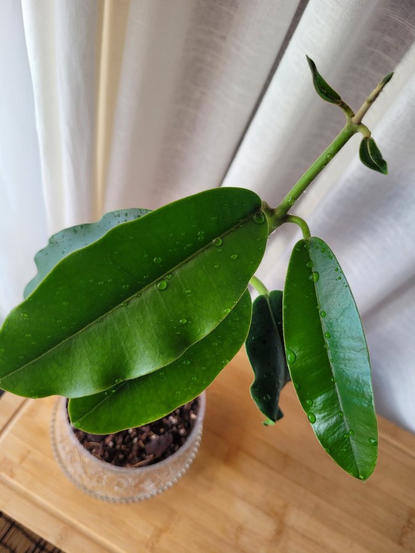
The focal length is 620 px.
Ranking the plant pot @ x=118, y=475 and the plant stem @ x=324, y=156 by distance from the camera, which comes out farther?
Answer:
the plant pot
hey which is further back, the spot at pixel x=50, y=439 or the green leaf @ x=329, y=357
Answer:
the spot at pixel x=50, y=439
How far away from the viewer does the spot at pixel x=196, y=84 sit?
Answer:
36.6 cm
